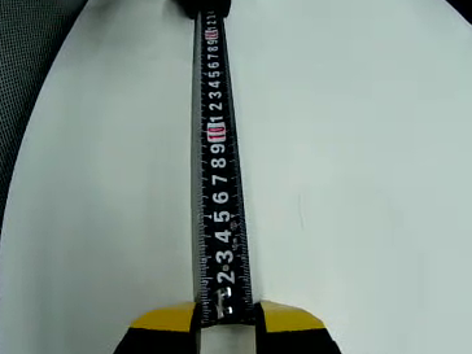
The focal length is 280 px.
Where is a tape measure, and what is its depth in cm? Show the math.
Location: (218, 192)
Opposite edges: (197, 169), (239, 165)
Size in the image = √((239 − 197)² + (169 − 165)²) = 42 px
Actual size ≈ 2.2 cm
Depth = focal length × actual size ÷ size in the image = 280 × 2.2 ÷ 42 = 14.7 cm
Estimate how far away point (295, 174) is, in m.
0.16
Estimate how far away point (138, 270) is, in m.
0.14
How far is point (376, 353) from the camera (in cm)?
11.0
